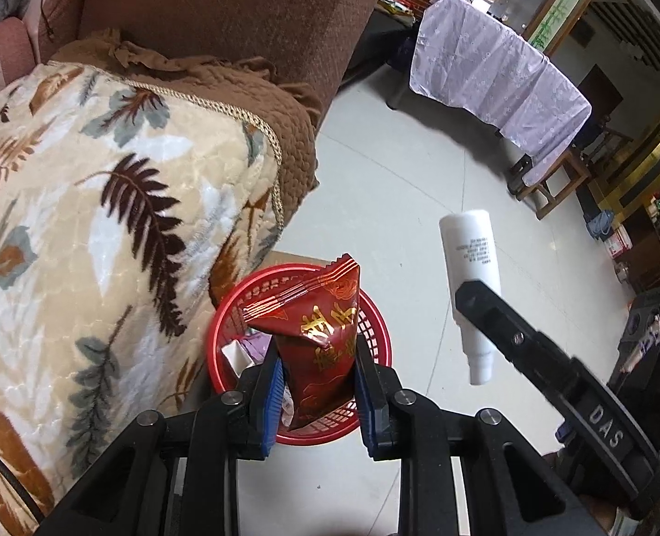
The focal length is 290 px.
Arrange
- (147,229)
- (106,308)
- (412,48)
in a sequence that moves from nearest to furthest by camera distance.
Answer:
(106,308)
(147,229)
(412,48)

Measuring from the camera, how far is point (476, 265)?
0.421ft

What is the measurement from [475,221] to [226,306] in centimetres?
25.3

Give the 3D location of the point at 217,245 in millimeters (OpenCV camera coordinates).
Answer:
(-113, -23, 270)

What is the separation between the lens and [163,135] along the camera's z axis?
0.758 ft

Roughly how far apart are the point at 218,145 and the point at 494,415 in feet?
0.988

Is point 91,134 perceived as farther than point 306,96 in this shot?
No

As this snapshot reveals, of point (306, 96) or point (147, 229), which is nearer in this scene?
point (147, 229)

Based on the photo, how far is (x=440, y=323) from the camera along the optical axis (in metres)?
0.769

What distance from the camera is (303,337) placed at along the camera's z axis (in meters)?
0.097

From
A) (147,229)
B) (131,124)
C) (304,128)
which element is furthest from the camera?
(304,128)

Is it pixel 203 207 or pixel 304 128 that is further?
pixel 304 128

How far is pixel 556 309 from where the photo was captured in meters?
1.055

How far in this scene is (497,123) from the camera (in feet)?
3.778

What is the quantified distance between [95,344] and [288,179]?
302mm

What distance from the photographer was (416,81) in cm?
115.4

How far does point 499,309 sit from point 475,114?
4.947 ft

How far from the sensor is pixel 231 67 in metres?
0.308

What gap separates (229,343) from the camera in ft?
0.971

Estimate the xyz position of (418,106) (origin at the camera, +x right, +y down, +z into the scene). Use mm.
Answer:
(562, -1005, 1501)

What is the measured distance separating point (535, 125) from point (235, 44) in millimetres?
1441

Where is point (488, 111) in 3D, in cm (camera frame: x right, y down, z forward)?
(82.0, -80.0, 113.0)

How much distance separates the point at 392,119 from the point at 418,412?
1.471 m
